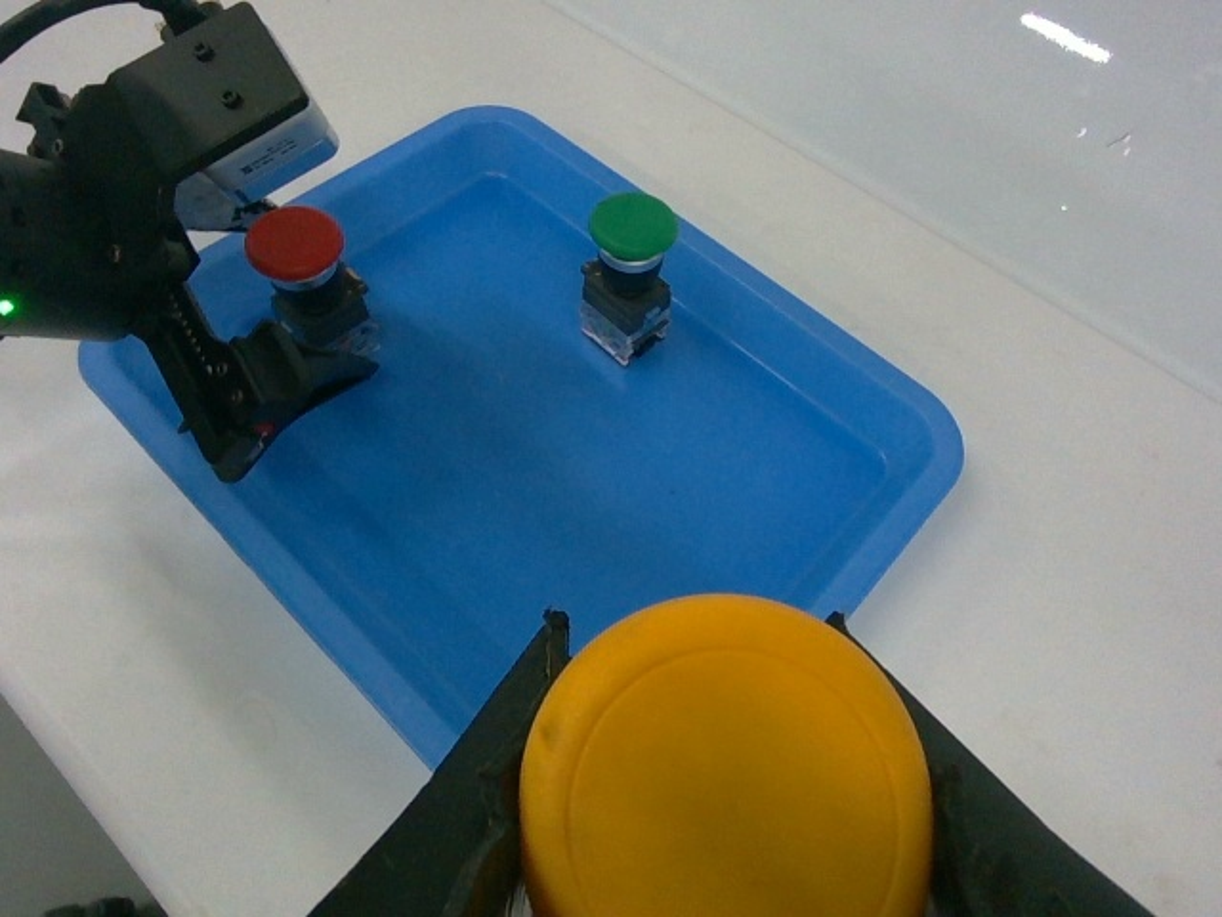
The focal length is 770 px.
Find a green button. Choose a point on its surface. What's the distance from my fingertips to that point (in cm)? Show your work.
Where the fingertips would meet: at (693, 645), depth ≈ 10.1 cm
Green button: at (634, 228), depth ≈ 32.1 cm
Ahead = object depth − fingertip depth = 32.1 − 10.1 = 22.0 cm
Right of the fingertips ≈ -0.5 cm
Down from the fingertips ≈ -12.6 cm
Straight-line distance = √(ahead² + right² + down²) = √(22.0² + (-0.5)² + (-12.6)²) = 25.4 cm
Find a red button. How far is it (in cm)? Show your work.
Location: (294, 243)
Edges: (245, 245), (342, 245)
Span in pixels = 342 − 245 = 97 px
Real span ≈ 3.7 cm
Depth = focal length × real span / span in pixels = 770 × 3.7 / 97 = 29.4 cm
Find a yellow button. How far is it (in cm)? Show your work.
Location: (722, 763)
Edges: (526, 755), (923, 755)
Span in pixels = 923 − 526 = 397 px
Real span ≈ 3.7 cm
Depth = focal length × real span / span in pixels = 770 × 3.7 / 397 = 7.2 cm
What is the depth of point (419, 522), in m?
0.33
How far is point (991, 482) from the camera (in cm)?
36.1
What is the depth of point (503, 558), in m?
0.32
